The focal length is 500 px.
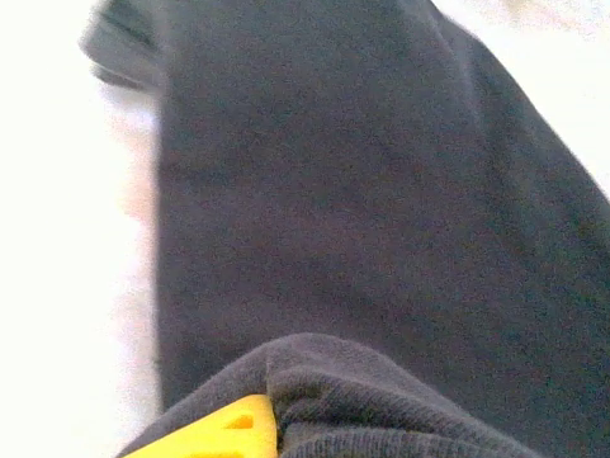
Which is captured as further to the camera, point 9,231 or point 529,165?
point 529,165

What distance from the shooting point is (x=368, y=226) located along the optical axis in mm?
265

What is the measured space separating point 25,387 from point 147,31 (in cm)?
18.9

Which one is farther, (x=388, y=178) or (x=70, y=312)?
(x=388, y=178)

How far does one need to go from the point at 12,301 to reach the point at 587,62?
0.364 meters

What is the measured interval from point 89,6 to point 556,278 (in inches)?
11.98

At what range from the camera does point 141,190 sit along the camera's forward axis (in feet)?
0.854

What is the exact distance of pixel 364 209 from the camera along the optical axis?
0.874ft

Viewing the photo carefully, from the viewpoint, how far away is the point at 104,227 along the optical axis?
9.96 inches

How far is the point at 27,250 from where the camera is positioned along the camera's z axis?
0.244m

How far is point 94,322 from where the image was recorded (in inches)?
9.53

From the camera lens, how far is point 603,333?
28.3cm

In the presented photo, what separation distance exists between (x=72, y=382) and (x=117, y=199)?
0.094 m

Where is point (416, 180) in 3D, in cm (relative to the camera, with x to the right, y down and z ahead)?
(6.0, -2.6, 27.5)

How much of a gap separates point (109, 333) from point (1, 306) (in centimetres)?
5.4

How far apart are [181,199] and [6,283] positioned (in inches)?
3.79

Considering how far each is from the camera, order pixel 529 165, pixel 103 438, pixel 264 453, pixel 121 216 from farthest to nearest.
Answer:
pixel 529 165, pixel 121 216, pixel 103 438, pixel 264 453

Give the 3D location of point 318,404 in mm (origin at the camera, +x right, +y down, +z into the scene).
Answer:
(2, 28, 78)

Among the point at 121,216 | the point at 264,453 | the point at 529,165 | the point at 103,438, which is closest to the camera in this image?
the point at 264,453

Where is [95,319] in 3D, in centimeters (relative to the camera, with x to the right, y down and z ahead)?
(-10.4, 4.5, 24.3)

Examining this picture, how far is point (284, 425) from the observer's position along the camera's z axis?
79 mm

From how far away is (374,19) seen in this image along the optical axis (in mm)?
274
